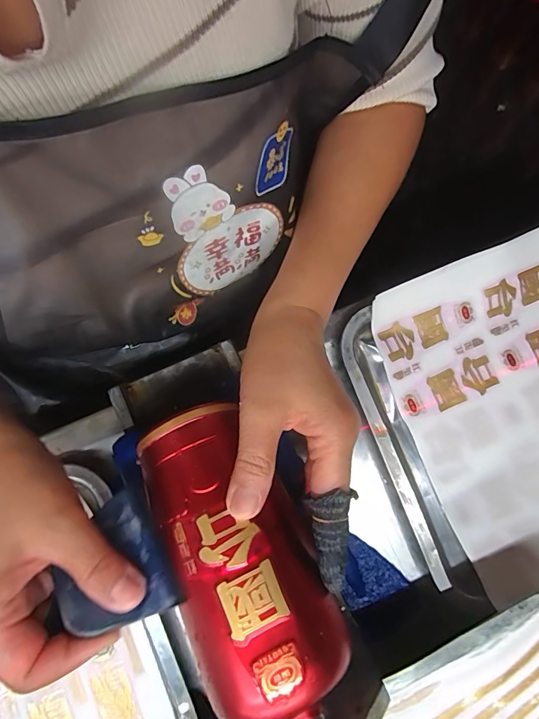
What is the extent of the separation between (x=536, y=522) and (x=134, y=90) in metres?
0.402

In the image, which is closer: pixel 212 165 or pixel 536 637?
pixel 212 165

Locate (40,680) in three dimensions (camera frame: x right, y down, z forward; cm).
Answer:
(-11.0, 15.4, 19.3)

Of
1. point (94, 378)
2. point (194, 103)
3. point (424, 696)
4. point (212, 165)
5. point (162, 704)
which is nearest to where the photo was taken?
point (194, 103)

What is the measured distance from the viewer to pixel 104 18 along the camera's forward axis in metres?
0.161

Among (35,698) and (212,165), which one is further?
(35,698)

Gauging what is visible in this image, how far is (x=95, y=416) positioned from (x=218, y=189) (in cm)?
20.9

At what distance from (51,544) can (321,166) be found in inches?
11.37

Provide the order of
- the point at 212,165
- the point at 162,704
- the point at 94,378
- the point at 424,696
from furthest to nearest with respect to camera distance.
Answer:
the point at 94,378 → the point at 162,704 → the point at 424,696 → the point at 212,165

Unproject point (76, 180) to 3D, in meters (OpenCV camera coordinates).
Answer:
(-0.093, -0.086, 0.192)

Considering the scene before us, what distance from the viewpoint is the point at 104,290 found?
0.247m

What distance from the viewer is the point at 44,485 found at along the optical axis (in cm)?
21.2

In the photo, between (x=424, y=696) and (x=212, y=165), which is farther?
(x=424, y=696)

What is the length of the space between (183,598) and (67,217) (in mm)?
208

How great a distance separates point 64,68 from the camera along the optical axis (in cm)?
16.8

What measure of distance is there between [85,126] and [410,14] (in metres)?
0.204

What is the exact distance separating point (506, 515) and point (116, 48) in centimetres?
39.9

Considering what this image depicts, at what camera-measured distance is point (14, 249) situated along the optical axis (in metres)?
0.199

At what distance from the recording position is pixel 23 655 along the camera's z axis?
192mm

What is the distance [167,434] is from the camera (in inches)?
10.02

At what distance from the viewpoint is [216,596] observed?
204mm

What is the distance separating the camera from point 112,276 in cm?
24.6

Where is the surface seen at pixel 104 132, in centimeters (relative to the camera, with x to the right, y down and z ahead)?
(-7.5, -10.3, 18.2)
